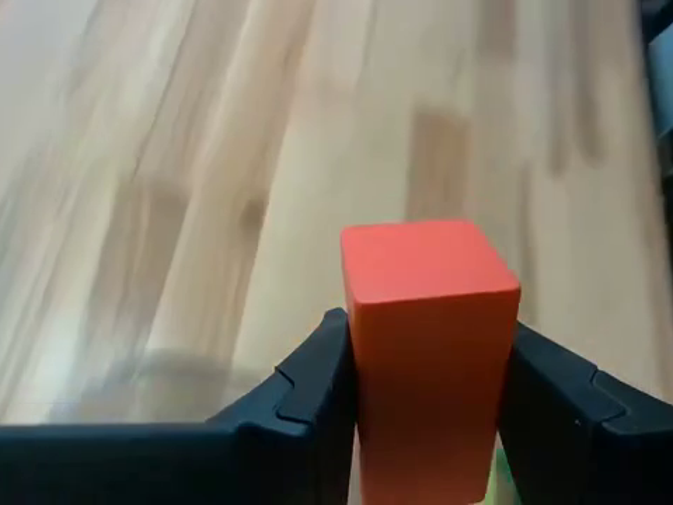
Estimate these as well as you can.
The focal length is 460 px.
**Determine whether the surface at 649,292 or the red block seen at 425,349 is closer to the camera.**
The red block seen at 425,349

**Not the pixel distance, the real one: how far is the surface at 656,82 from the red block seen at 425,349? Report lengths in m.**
0.497 meters

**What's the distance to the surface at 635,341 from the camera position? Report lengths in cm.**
31.6 centimeters

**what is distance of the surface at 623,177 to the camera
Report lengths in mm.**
371 millimeters

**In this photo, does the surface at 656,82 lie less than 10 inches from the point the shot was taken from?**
No

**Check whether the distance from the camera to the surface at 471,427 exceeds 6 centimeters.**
Yes

